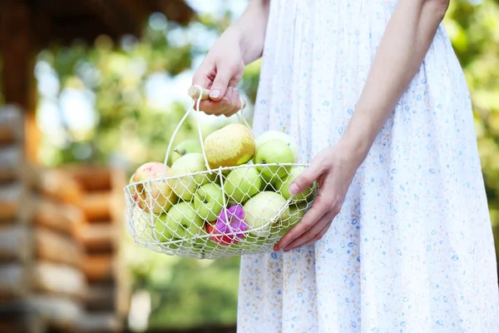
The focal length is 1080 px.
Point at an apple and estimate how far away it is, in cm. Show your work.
Pixel: (229, 146)
Endpoints: (206, 155), (253, 137)
Span in the image = sqrt((253 - 206)^2 + (155 - 137)^2) = 50 px
Real span ≈ 7.7 cm
Distance = focal length * real span / span in the image = 1080 * 7.7 / 50 = 166.3 cm
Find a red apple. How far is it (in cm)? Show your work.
Pixel: (154, 189)
Endpoints: (145, 163), (160, 213)
Span in the image = sqrt((160 - 145)^2 + (213 - 163)^2) = 52 px
Real span ≈ 8.1 cm
Distance = focal length * real span / span in the image = 1080 * 8.1 / 52 = 168.2 cm
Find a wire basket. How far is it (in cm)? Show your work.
Pixel: (217, 192)
Endpoints: (127, 217), (307, 166)
Span in the image = sqrt((307 - 127)^2 + (217 - 166)^2) = 187 px
Real span ≈ 28.6 cm
Distance = focal length * real span / span in the image = 1080 * 28.6 / 187 = 165.2 cm
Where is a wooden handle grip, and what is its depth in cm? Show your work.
Pixel: (206, 95)
Endpoints: (187, 91), (245, 104)
Span in the image = sqrt((245 - 187)^2 + (104 - 91)^2) = 59 px
Real span ≈ 9.8 cm
Distance = focal length * real span / span in the image = 1080 * 9.8 / 59 = 179.4 cm
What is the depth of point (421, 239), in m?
1.69
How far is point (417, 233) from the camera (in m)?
1.69
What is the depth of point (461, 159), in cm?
176.8
